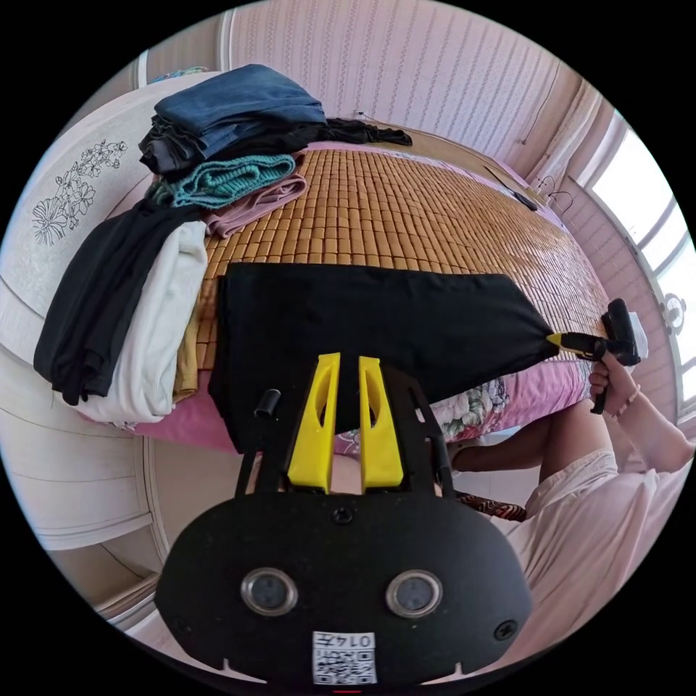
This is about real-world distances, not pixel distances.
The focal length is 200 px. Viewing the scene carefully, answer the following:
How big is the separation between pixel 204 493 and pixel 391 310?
995mm

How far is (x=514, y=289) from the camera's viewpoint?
1.167 ft

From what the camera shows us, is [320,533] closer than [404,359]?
Yes

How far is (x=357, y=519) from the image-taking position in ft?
0.145

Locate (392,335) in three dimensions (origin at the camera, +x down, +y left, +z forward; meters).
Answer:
(-0.028, -0.061, 0.289)

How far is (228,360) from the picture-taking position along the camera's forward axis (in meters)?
0.250

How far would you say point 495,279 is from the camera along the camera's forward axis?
14.01 inches

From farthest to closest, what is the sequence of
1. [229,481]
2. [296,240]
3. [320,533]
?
[229,481] > [296,240] > [320,533]

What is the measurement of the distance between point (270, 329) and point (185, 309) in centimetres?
12.0

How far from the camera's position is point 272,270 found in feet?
1.020

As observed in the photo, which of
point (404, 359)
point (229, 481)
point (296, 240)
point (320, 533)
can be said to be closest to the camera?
point (320, 533)

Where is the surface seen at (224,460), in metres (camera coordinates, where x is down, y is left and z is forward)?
(0.431, 0.514, 0.674)

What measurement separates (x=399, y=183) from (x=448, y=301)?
45.0cm

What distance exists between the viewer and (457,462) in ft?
2.172

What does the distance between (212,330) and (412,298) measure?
0.314m

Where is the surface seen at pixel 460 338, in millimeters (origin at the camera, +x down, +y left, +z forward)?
(-25, -172, 292)

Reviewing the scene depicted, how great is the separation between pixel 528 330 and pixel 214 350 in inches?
22.17

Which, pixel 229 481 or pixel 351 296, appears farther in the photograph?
pixel 229 481

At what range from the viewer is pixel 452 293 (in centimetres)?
32.0

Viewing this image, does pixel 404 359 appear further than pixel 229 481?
No

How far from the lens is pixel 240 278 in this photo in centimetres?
29.6

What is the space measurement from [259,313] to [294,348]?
8.1 cm

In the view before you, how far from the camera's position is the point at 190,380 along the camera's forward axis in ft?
0.754
